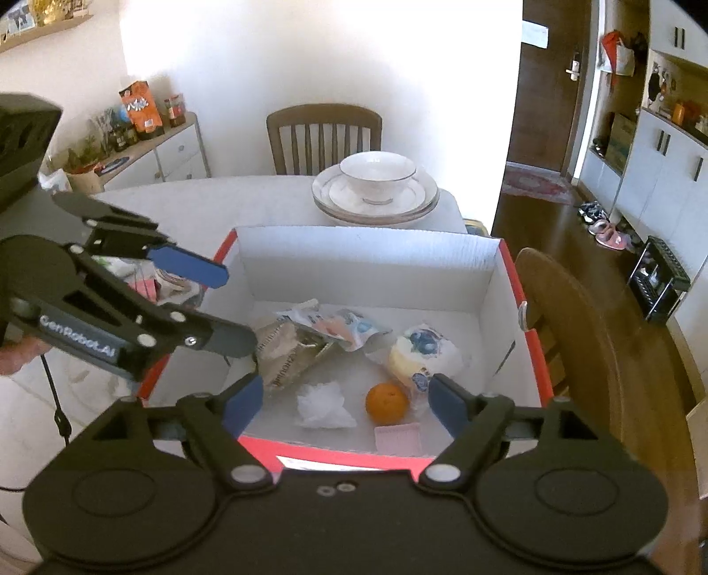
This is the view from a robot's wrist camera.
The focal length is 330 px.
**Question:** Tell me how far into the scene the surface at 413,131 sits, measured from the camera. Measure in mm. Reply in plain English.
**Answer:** It's roughly 1113 mm from the lens.

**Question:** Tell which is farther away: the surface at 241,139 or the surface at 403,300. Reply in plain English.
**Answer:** The more distant is the surface at 241,139.

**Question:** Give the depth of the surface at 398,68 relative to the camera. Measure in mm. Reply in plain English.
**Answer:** 942 mm or so.

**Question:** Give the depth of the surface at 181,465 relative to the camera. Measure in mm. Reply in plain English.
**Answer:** Roughly 54 mm.

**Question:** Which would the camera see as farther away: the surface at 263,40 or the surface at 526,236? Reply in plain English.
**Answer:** The surface at 526,236 is more distant.

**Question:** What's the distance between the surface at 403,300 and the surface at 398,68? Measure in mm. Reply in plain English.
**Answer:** 1010 mm

